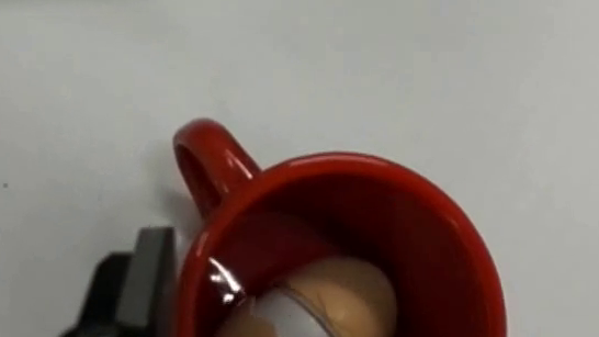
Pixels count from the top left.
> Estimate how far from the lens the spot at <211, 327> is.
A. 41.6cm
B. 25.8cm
B
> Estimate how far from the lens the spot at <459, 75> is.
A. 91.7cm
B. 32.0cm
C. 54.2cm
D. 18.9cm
B
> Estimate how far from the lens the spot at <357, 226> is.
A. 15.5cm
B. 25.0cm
B
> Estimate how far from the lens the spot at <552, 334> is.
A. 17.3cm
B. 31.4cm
B
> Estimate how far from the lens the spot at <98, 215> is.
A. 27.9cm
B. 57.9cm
A
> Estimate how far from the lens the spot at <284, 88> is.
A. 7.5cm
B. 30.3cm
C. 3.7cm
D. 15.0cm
B
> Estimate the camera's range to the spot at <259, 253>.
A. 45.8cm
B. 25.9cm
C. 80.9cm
B
